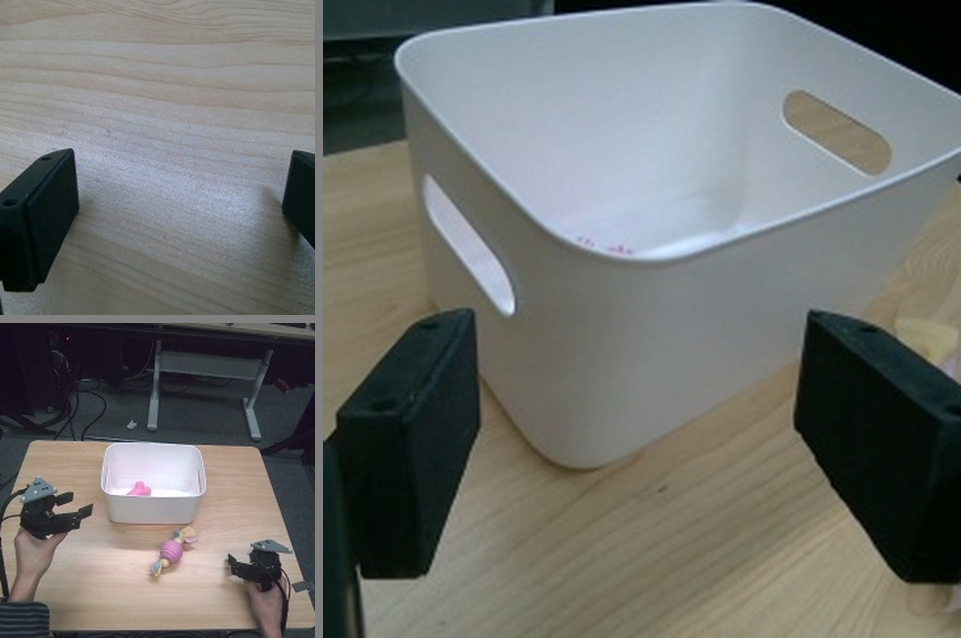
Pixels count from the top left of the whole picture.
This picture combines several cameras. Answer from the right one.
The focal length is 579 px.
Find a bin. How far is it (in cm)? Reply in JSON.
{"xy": [659, 171], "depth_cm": 42.0}
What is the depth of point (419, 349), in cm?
8.5
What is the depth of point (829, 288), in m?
0.281
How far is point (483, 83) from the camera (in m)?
0.298
